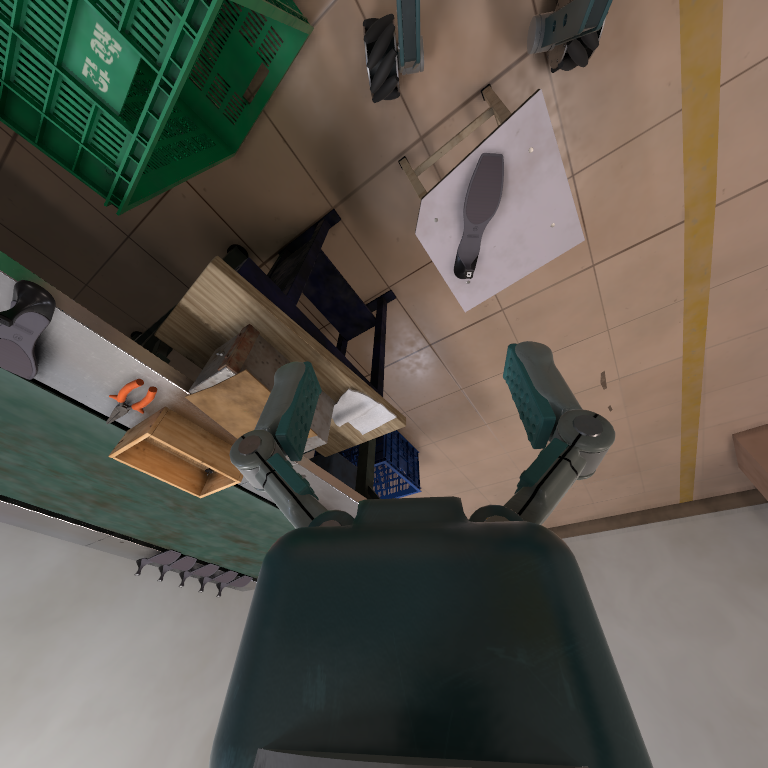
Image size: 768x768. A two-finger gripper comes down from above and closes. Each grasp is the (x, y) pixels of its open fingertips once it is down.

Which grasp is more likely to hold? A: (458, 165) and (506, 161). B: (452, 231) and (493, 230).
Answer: B

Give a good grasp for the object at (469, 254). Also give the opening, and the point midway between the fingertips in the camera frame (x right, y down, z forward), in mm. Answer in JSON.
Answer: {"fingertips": [[456, 221], [490, 225]], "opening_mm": 66, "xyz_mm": [169, -303, 602]}

